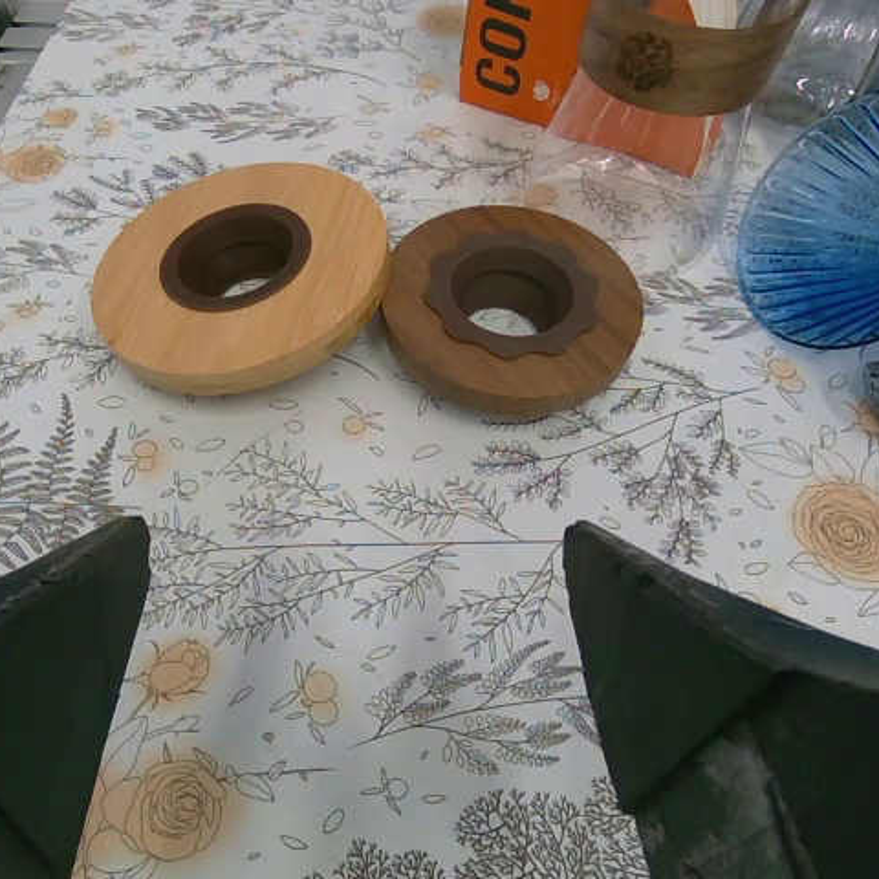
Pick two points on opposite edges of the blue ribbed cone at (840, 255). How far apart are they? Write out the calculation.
Actual size: about 9.1 cm
Endpoints: (840, 108), (840, 347)
Apparent size = 347 - 108 = 239 px
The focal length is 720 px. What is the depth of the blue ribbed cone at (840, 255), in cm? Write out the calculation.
Distance from the camera = focal length * actual size / apparent size = 720 * 9.1 / 239 = 27.4 cm
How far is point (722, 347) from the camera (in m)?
0.292
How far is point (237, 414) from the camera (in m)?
0.274
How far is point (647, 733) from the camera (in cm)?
10.5
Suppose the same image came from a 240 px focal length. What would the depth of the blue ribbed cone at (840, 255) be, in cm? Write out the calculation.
Distance from the camera = focal length * actual size / apparent size = 240 * 9.1 / 239 = 9.1 cm
